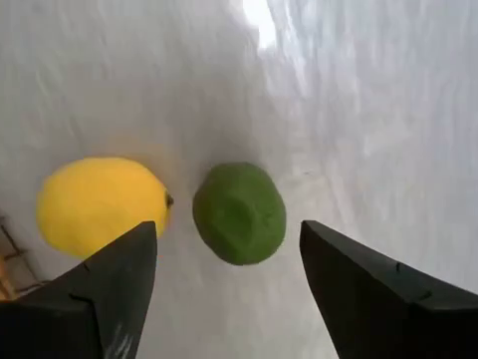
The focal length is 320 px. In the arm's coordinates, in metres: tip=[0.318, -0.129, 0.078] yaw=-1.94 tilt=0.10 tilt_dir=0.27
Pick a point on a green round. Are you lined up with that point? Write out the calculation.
Green round: pixel (240, 211)
Going straight down, the gripper lands at: (226, 193)
Gap right in the image ≈ 0.006 m
Gap up in the image ≈ -0.007 m
Image right, in the arm's axes = (cos(yaw), sin(yaw)) = (cos(-1.94), sin(-1.94)) = (-0.361, -0.933)
Image up, in the arm's axes = (-sin(yaw), cos(yaw)) = (0.933, -0.361)
Move = gap right · image right + gap up · image up = 0.006 · (-0.361, -0.933) + (-0.007) · (0.933, -0.361) = (-0.009, -0.003) m
Goal = tip + move = (0.318, -0.129) + (-0.009, -0.003) = (0.309, -0.132) m
Length of the move = √((-0.009)² + (-0.003)²) = 0.009 m
Lined up (within 0.02 m)? 0.009 < 0.02, so yes
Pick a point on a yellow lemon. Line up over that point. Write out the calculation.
Yellow lemon: pixel (101, 203)
Going straight down, the gripper lands at: (226, 193)
Gap right in the image ≈ -0.060 m
Gap up in the image ≈ -0.004 m
Image right, in the arm's axes = (cos(yaw), sin(yaw)) = (cos(-1.94), sin(-1.94)) = (-0.361, -0.933)
Image up, in the arm's axes = (-sin(yaw), cos(yaw)) = (0.933, -0.361)
Move = gap right · image right + gap up · image up = -0.060 · (-0.361, -0.933) + (-0.004) · (0.933, -0.361) = (0.018, 0.057) m
Goal = tip + move = (0.318, -0.129) + (0.018, 0.057) = (0.336, -0.072) m
Length of the move = √(0.018² + 0.057²) = 0.060 m
Lined up before moving (within 0.02 m)? 0.060 ≥ 0.02, so no
